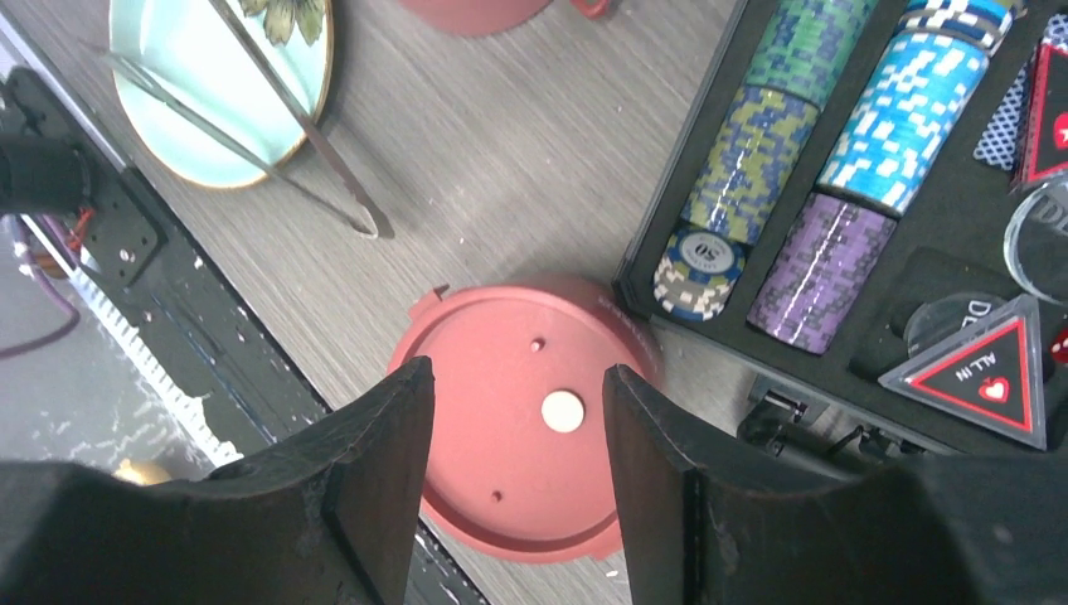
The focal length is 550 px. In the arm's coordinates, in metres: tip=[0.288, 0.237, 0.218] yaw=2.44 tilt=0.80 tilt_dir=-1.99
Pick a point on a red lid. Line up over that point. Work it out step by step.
Red lid: pixel (524, 340)
Spot straight below the gripper: (585, 323)
Error right in the image ≈ -0.031 m
Error up in the image ≈ -0.011 m
Image right, in the arm's axes = (cos(yaw), sin(yaw)) = (cos(2.44), sin(2.44)) = (-0.764, 0.645)
Image up, in the arm's axes = (-sin(yaw), cos(yaw)) = (-0.645, -0.764)
Move = error right × image right + error up × image up = -0.031 × (-0.764, 0.645) + (-0.011) × (-0.645, -0.764) = (0.031, -0.012) m
New position = tip + move = (0.288, 0.237) + (0.031, -0.012) = (0.319, 0.225) m
Distance to move = √(0.031² + (-0.012)²) = 0.033 m
Lined up before moving (within 0.02 m)? 0.033 ≥ 0.02, so no
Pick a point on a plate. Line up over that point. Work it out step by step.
Plate: pixel (171, 34)
Spot straight below the gripper: (585, 323)
Error right in the image ≈ -0.331 m
Error up in the image ≈ 0.195 m
Image right, in the arm's axes = (cos(yaw), sin(yaw)) = (cos(2.44), sin(2.44)) = (-0.764, 0.645)
Image up, in the arm's axes = (-sin(yaw), cos(yaw)) = (-0.645, -0.764)
Move = error right × image right + error up × image up = -0.331 × (-0.764, 0.645) + 0.195 × (-0.645, -0.764) = (0.127, -0.362) m
New position = tip + move = (0.288, 0.237) + (0.127, -0.362) = (0.415, -0.125) m
Distance to move = √(0.127² + (-0.362)²) = 0.384 m
Lined up before moving (within 0.02 m)? 0.384 ≥ 0.02, so no
